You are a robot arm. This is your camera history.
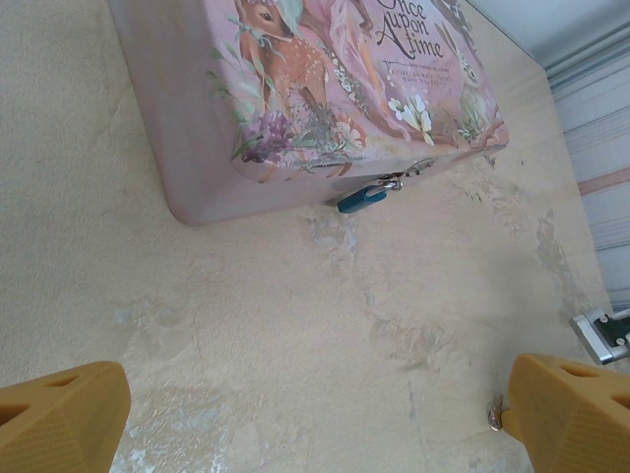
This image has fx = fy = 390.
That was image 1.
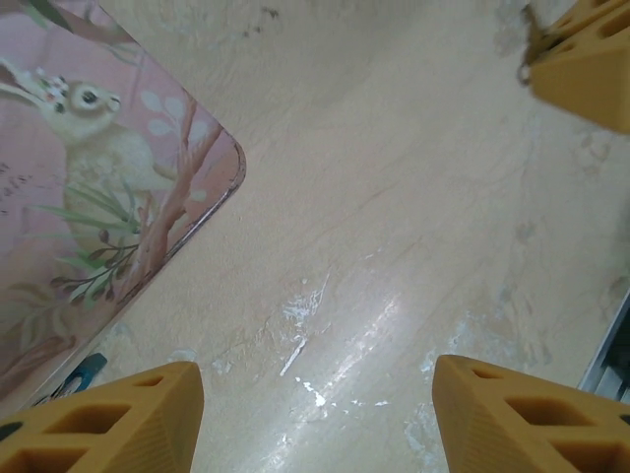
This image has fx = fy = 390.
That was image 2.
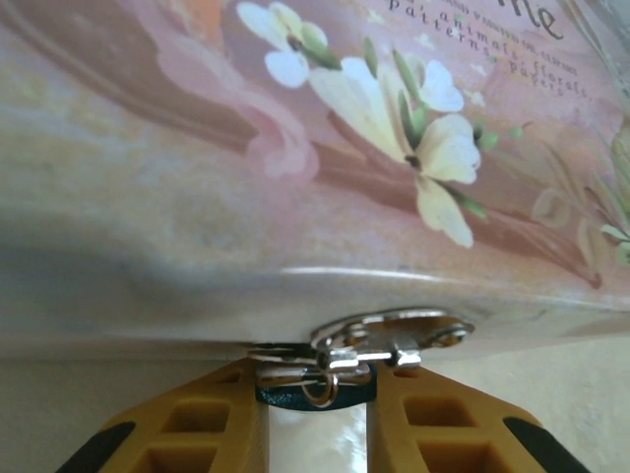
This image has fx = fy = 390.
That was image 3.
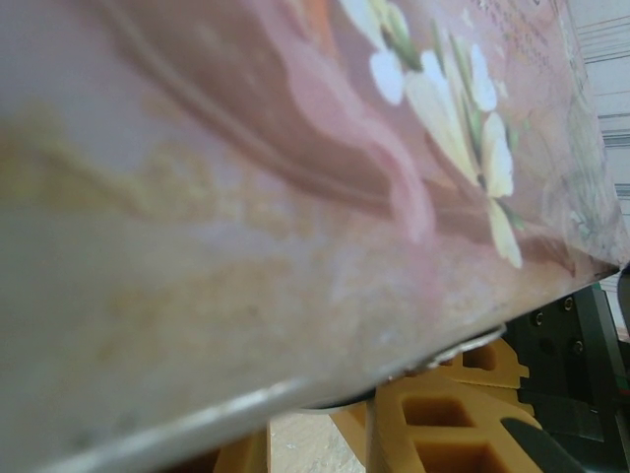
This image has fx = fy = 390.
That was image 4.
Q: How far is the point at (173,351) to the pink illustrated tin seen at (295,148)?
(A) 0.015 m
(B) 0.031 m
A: (B)
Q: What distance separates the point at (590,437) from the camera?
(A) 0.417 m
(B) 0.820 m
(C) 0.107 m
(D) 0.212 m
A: (C)
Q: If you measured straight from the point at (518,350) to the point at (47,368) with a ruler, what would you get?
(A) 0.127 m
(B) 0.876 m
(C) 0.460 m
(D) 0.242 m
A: (A)
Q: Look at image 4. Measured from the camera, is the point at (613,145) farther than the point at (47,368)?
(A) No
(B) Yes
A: (B)
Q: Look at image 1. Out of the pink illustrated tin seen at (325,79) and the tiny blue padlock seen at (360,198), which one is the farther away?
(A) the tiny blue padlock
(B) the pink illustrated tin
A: (A)
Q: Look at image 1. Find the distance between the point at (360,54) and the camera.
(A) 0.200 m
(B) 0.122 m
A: (A)
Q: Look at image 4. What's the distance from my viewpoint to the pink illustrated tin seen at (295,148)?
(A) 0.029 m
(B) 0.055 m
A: (B)
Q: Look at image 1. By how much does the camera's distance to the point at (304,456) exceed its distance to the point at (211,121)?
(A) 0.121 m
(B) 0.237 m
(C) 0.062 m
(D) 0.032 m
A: (C)
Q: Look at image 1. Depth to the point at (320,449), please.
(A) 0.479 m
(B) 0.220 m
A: (B)
